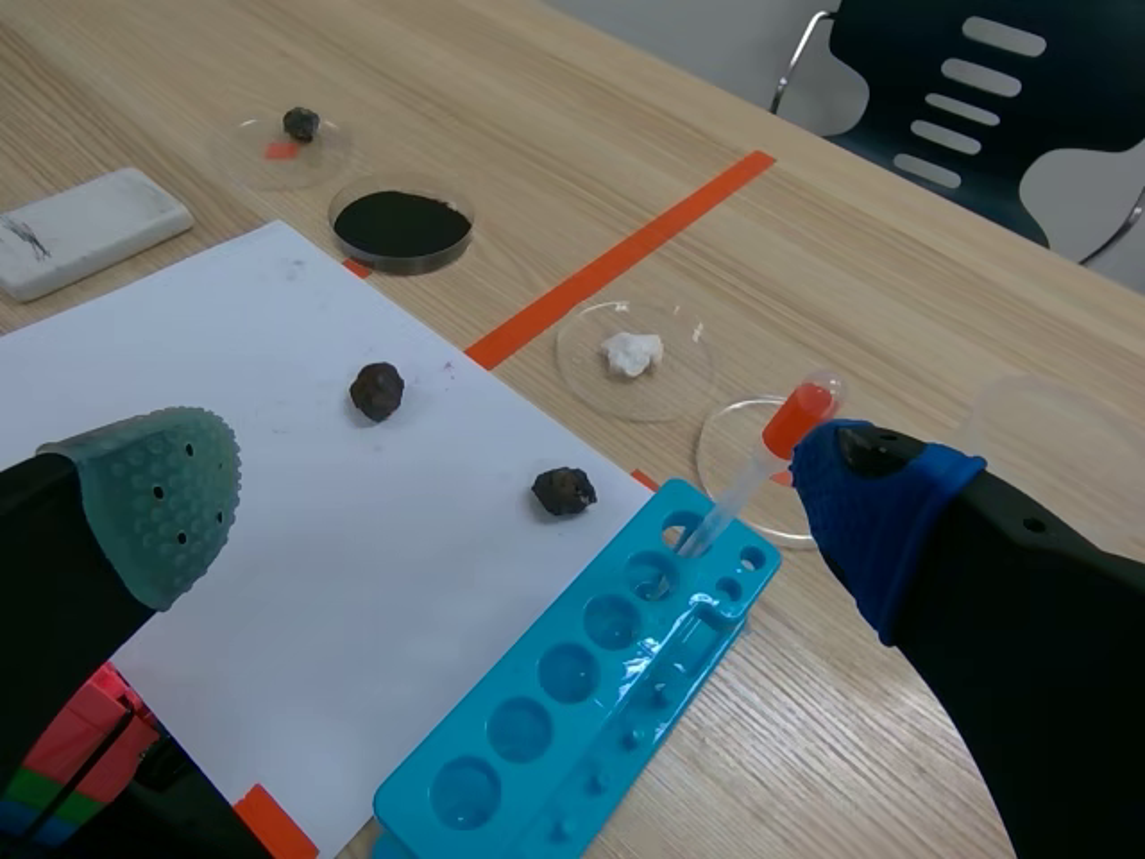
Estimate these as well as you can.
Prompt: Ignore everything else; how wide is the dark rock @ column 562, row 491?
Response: approx. 2.5 centimetres

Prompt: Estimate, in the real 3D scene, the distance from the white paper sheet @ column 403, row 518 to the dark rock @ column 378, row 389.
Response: approx. 6.6 centimetres

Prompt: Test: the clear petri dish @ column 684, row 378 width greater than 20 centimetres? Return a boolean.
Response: false

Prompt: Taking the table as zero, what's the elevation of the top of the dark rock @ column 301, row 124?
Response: approx. 2.0 centimetres

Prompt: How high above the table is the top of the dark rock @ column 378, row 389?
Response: approx. 2.0 centimetres

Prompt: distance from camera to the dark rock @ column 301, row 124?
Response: approx. 47.4 centimetres

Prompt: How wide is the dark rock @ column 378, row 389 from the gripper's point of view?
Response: approx. 2.6 centimetres

